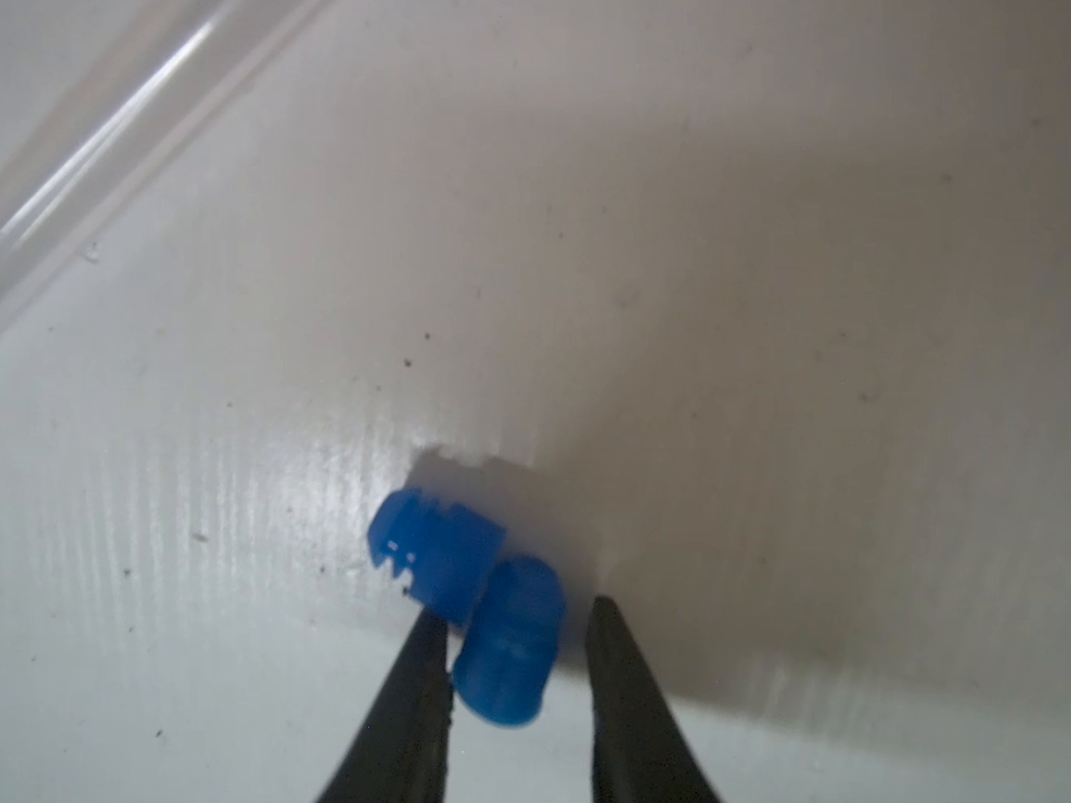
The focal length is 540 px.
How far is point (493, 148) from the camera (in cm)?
8.8
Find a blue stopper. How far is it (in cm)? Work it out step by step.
Position in the image: (505, 661)
Edge pixels: (469, 626), (556, 654)
Apparent size = √((556 - 469)² + (654 - 626)²) = 91 px
Real size ≈ 1.4 cm
Distance from the camera = focal length · real size / apparent size = 540 · 1.4 / 91 = 8.3 cm
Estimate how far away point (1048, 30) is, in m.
0.077
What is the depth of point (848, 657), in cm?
9.8
